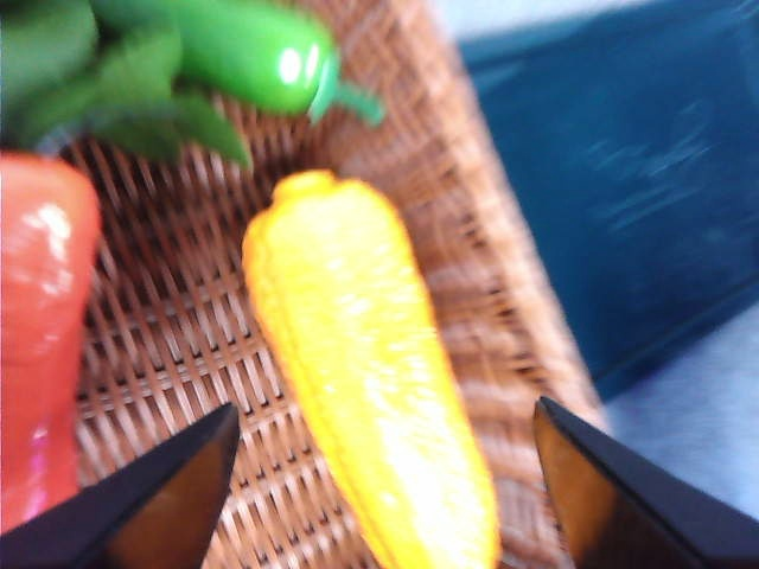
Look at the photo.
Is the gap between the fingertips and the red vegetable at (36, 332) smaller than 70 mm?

no

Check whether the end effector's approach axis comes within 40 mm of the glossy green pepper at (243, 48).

no

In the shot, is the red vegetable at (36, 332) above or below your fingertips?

Above.

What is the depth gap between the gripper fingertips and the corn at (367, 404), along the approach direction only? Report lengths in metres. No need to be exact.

Roughly 0.02 m.

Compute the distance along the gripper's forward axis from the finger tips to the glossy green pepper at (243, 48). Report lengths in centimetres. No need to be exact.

Roughly 6 cm.

